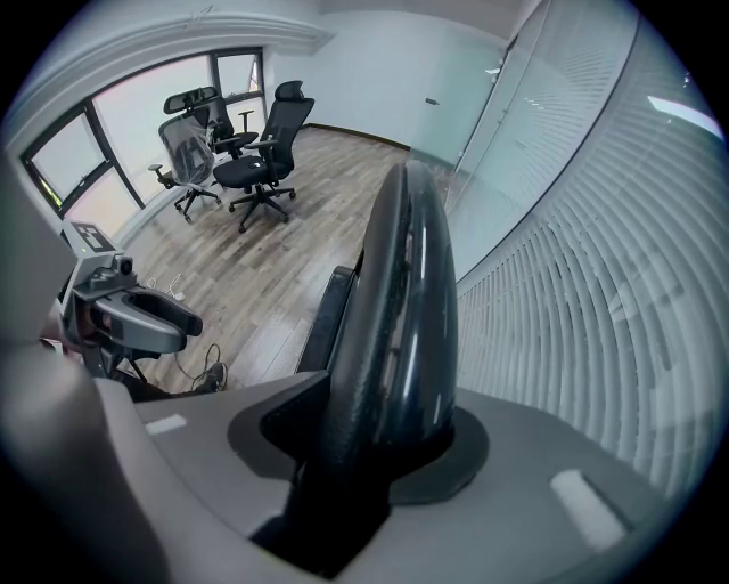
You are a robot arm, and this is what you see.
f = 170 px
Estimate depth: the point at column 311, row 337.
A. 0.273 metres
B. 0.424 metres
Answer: A.
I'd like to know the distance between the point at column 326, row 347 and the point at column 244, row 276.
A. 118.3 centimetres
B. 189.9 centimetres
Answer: A.
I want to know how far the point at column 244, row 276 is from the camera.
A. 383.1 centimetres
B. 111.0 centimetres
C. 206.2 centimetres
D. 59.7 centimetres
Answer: B.
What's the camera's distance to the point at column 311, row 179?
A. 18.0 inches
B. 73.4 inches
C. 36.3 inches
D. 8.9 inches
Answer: B.
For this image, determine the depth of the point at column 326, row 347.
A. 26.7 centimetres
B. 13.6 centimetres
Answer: A.
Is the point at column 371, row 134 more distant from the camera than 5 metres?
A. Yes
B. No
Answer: B.
